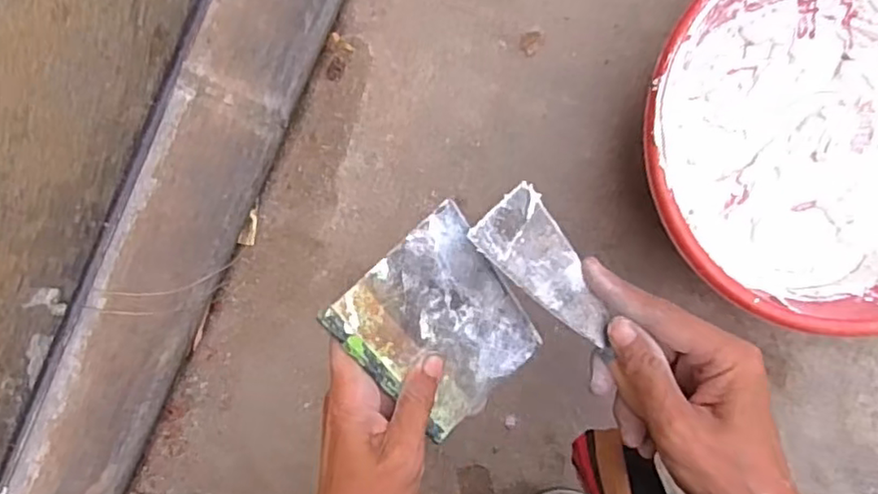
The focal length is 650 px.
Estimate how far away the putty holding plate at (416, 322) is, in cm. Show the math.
Endpoints: (335, 341), (467, 219)
Real size ~ 9.9 cm
Size in pixels = sqrt((467 - 335)**2 + (341 - 219)**2) = 180 px
Depth = focal length * real size / size in pixels = 650 * 9.9 / 180 = 35.8 cm
